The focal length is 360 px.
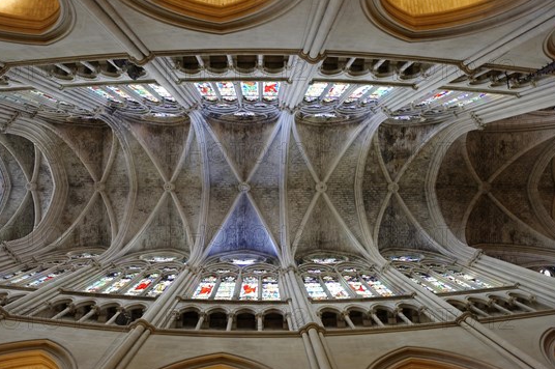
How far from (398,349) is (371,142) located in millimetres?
10569

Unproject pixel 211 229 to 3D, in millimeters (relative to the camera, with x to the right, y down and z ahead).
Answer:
(-3109, 2118, 16782)

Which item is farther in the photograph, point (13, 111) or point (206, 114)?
point (206, 114)

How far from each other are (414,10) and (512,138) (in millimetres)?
11628

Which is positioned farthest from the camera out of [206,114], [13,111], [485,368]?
[206,114]

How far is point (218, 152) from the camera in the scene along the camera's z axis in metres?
16.8

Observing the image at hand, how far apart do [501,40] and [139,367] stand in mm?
9483

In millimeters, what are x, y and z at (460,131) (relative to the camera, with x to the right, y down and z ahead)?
(7539, -2209, 14973)

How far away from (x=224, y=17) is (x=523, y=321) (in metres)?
9.56

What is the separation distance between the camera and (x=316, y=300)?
10.4 metres

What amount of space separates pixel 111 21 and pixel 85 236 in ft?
42.6

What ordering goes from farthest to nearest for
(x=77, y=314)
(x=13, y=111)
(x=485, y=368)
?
(x=13, y=111)
(x=77, y=314)
(x=485, y=368)

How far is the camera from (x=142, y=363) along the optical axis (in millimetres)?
6771

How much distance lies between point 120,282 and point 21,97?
23.0ft

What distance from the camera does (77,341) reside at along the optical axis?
289 inches

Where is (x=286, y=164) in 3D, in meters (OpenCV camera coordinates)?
(0.40, -0.95, 16.68)

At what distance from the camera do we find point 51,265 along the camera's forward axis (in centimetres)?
1325

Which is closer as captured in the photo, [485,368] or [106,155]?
[485,368]

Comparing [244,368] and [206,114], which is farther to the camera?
[206,114]

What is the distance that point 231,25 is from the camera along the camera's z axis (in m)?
7.08

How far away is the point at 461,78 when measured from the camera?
31.4 ft

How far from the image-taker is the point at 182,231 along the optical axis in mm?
17147

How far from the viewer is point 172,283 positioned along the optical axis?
36.0 feet
